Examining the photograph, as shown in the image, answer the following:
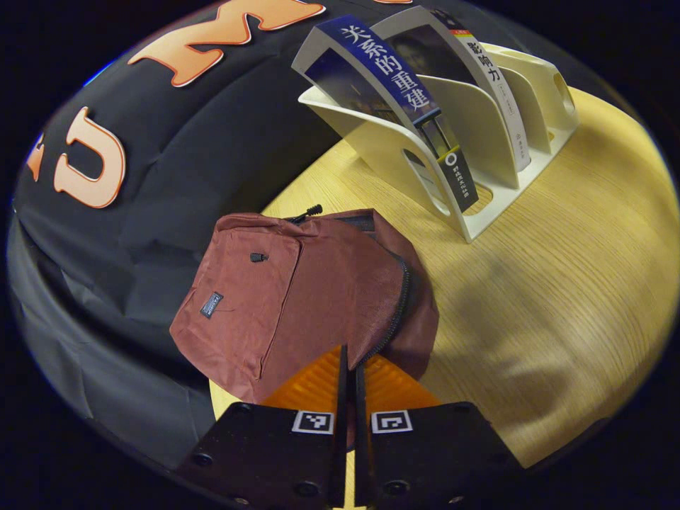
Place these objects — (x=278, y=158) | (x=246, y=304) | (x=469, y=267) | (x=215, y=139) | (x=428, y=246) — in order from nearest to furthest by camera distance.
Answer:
(x=469, y=267) → (x=428, y=246) → (x=246, y=304) → (x=215, y=139) → (x=278, y=158)

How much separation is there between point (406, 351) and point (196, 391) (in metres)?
0.595

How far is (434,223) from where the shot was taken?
0.240 m

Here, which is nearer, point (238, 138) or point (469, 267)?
point (469, 267)

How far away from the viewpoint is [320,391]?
0.086 meters

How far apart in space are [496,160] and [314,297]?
24.9cm

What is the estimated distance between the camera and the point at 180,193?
1.352 ft

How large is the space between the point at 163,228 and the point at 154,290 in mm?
235

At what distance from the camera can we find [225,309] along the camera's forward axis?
0.954 feet

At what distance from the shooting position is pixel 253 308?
27.1cm

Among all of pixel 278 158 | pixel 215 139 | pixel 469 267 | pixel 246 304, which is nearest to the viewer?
pixel 469 267

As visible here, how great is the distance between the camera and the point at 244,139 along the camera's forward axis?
394mm

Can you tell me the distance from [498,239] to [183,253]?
697 millimetres

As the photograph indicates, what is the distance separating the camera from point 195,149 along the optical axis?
1.168 ft

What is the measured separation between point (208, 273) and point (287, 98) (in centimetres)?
41.9

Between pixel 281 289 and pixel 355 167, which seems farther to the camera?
pixel 355 167

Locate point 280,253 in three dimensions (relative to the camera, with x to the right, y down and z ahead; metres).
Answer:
(-0.075, -0.003, 0.281)

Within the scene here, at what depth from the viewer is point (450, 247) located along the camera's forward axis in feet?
0.706

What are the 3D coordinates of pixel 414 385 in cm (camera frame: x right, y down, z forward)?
(3.6, 7.1, 8.8)

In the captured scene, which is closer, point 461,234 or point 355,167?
point 461,234

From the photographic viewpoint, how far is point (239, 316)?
27.8cm

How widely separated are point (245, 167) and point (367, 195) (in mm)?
302

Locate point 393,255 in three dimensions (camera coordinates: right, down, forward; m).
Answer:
(0.039, 0.000, 0.162)
